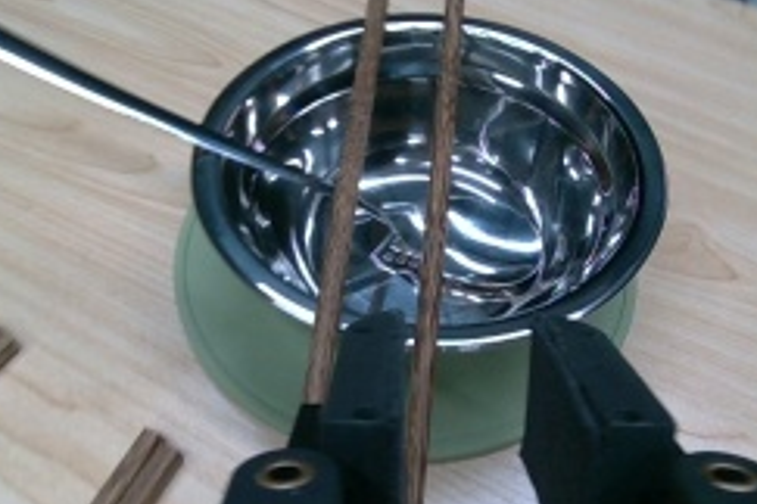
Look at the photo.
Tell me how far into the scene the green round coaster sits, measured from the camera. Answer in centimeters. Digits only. 21.7
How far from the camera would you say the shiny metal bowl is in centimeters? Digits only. 22.9
